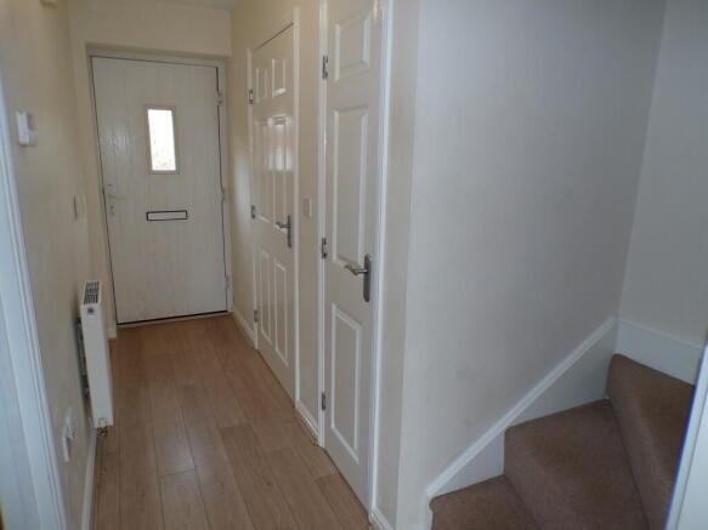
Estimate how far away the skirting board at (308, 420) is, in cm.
258.3
